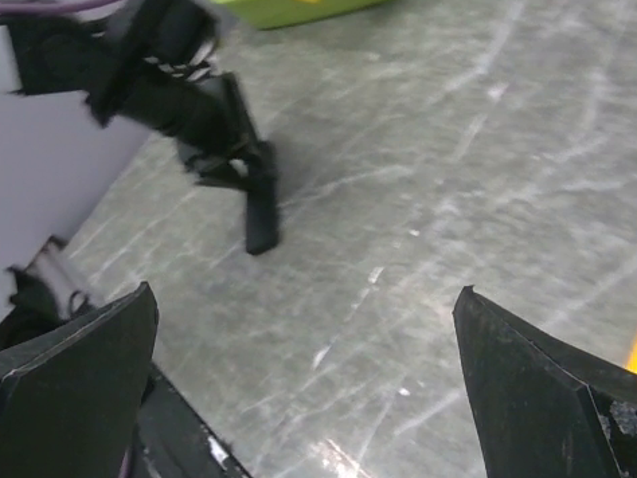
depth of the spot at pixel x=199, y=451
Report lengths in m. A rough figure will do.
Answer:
0.49 metres
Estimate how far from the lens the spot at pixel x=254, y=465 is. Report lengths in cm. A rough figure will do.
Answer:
45 centimetres
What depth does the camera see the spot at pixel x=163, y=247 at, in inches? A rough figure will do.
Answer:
26 inches
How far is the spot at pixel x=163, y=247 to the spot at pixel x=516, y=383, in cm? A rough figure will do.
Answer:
61 centimetres
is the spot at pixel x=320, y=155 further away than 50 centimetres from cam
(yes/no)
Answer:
yes
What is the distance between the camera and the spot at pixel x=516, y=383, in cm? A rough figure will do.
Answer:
10 centimetres
